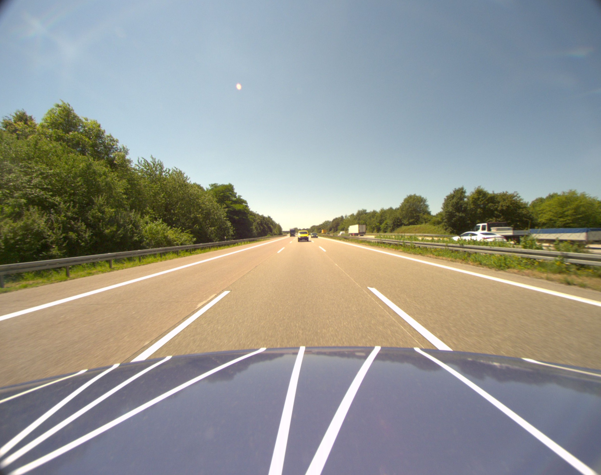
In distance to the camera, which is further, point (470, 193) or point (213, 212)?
point (470, 193)

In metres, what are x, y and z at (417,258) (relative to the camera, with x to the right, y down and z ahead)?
(6.85, 1.22, 12.91)

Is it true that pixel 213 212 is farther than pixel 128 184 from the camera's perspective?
Yes

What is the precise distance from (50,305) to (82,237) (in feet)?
39.7

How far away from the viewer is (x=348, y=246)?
77.3 feet

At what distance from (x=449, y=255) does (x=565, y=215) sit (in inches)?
2192

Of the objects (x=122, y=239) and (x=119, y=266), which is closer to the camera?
(x=119, y=266)

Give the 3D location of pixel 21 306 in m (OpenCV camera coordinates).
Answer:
(-7.10, 1.75, 5.75)

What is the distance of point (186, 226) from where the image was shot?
27869 millimetres

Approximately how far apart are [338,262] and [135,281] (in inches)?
348

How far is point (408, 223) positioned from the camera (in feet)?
236

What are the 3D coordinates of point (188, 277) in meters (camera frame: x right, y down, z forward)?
(-4.46, 1.59, 8.93)

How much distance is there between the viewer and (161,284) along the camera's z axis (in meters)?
7.83

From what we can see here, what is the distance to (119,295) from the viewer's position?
6.49 m

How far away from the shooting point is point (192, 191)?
30.8 metres

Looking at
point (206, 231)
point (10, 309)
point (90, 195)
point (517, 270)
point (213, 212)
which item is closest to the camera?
point (10, 309)

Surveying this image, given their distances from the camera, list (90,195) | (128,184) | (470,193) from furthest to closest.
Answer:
(470,193)
(128,184)
(90,195)

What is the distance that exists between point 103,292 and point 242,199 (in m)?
48.1

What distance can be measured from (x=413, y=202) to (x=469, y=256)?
6684cm

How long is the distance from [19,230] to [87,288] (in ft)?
25.5

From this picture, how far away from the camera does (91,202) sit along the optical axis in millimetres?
17216

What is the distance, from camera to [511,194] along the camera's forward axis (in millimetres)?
49079

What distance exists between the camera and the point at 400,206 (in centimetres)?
7425
